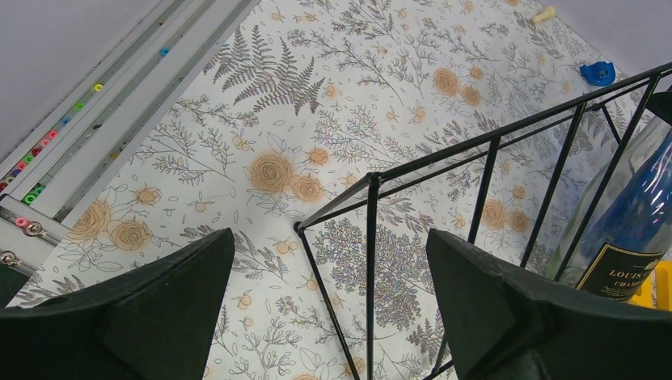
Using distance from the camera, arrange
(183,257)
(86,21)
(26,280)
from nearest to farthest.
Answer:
(183,257)
(26,280)
(86,21)

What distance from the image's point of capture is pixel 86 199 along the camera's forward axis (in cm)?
31.7

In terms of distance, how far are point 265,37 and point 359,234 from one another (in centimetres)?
24.6

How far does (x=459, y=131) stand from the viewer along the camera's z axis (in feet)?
1.477

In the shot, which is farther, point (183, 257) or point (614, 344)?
point (183, 257)

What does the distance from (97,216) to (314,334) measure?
229 millimetres

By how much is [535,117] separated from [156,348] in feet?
0.726

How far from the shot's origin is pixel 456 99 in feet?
1.510

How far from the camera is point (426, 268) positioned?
395mm

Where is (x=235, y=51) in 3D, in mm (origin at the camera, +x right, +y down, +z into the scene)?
(-110, -152, 380)

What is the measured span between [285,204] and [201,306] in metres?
0.248

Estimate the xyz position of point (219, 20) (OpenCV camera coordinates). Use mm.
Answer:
(-134, -194, 398)

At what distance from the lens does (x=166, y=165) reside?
1.096ft

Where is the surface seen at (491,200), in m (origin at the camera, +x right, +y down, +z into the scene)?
(0.198, 0.013, 0.443)

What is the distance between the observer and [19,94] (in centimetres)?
31.6

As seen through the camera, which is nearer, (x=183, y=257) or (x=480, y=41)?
(x=183, y=257)

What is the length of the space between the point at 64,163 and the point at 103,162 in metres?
0.034

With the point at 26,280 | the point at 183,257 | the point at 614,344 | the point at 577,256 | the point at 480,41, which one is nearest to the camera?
the point at 614,344

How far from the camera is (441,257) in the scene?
130 mm

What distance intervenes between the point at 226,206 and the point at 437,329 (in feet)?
0.866

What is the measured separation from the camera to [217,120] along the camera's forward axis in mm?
358

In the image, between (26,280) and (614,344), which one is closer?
(614,344)

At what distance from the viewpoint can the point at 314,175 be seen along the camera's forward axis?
0.377m
